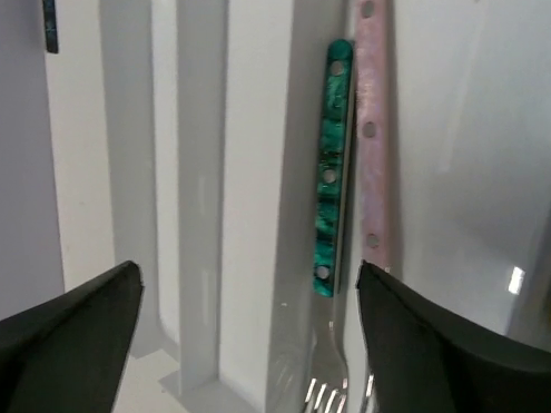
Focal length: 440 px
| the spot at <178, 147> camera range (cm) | 24.3 |
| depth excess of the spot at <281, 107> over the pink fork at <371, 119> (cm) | 4.5 |
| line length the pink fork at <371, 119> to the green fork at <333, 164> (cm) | 2.7 |
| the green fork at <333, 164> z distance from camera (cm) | 19.6 |
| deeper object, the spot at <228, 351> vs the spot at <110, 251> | spot at <110, 251> |
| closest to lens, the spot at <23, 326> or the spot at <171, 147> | spot at <23, 326> |
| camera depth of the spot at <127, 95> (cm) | 29.4 |
